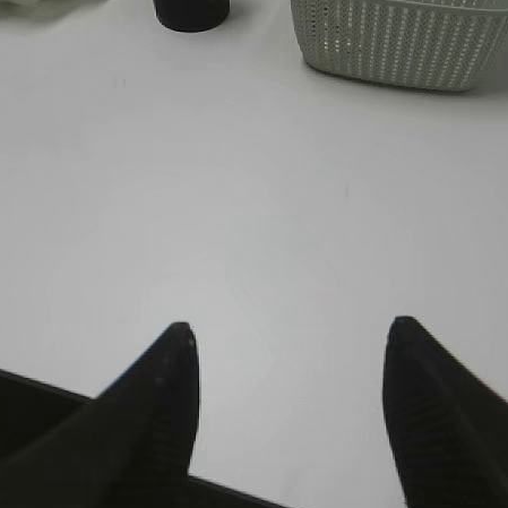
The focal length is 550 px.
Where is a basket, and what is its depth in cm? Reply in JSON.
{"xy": [411, 36], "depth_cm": 46.3}
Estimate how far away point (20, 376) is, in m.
0.35
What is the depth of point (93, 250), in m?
0.41
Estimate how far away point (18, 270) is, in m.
0.40
